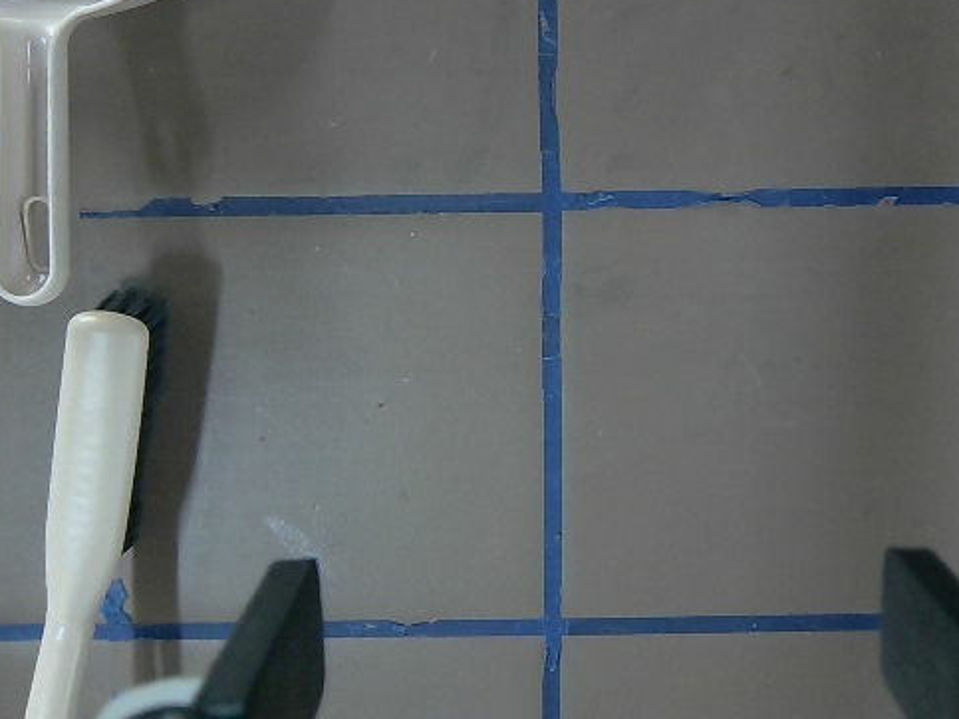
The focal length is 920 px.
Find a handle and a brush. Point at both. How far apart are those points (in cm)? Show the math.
Handle: pixel (30, 52), depth ≈ 41.0 cm
Brush: pixel (114, 350), depth ≈ 44.3 cm
Gap across the image ≈ 13.8 cm
Depth gap = 44.3 - 41.0 = 3.3 cm
Straight-line distance = √(gap across the image² + depth gap²) = √(13.8² + 3.3²) = 14.2 cm
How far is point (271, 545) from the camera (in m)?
0.512
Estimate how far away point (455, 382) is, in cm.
50.1
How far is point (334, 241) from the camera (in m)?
0.492
